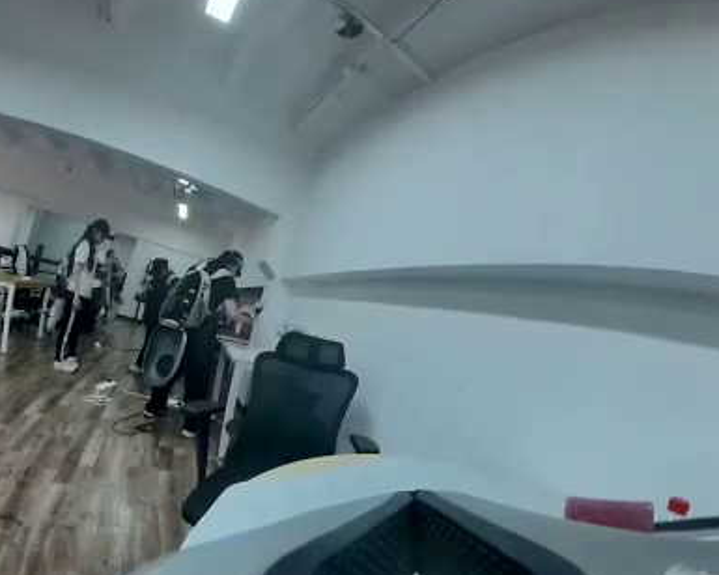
Input: Is the camera closer to the surface at (x=282, y=174) than to the meat at (x=609, y=514)?
Output: no
Input: What's the length of the vector from the surface at (x=288, y=415) to the meat at (x=609, y=514) in feet?
Output: 4.3 feet
Input: Does the camera see the surface at (x=366, y=213) from a shorter distance than the surface at (x=333, y=353)?
Output: no
Input: How far does the camera sit from the surface at (x=288, y=415) in feet?
Output: 4.0 feet
Input: How far is the surface at (x=333, y=353) from the surface at (x=208, y=139) in feet?
Output: 8.7 feet
Input: Please tell me the depth of the surface at (x=208, y=139) as seen from the camera. Measure in feet.
Output: 8.9 feet
Input: So how far is the surface at (x=213, y=191) from the surface at (x=366, y=213) in feet?
Output: 6.2 feet
